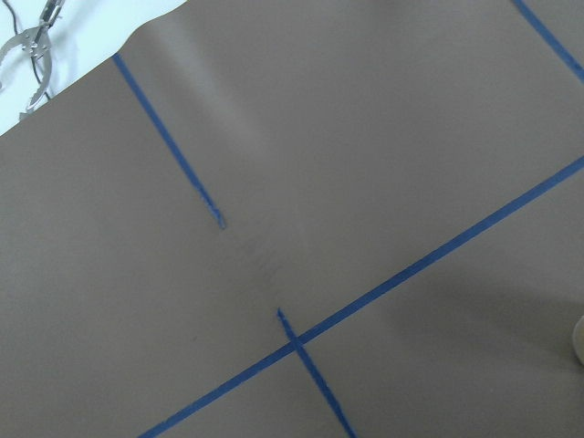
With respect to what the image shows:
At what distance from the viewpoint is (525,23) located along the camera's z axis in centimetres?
45.6

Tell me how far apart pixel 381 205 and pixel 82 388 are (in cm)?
38.5

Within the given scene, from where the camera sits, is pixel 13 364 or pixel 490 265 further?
pixel 13 364

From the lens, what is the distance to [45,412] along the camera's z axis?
18.79 inches

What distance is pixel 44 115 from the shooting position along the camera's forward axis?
1.684ft

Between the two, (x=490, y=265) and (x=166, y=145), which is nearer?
(x=490, y=265)

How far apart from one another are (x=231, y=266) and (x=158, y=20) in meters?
0.30

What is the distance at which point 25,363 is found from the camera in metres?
0.48

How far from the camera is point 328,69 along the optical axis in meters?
0.48

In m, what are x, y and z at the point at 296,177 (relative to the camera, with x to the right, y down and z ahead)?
(0.005, -0.054, 0.469)

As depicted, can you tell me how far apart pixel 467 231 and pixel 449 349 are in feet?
0.40

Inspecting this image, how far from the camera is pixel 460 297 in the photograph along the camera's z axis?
1.436 ft

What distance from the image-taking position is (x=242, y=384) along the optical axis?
1.494 ft

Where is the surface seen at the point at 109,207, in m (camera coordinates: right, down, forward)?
(-0.209, -0.023, 0.491)

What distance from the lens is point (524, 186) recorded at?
0.44m

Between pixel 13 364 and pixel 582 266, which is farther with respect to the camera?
pixel 13 364

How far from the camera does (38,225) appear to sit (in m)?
0.50

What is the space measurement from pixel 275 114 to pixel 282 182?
0.252 feet

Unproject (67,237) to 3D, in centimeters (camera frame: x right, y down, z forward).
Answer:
(-25.7, 1.2, 49.4)

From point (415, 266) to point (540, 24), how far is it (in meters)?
0.29

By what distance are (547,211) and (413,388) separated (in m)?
0.23
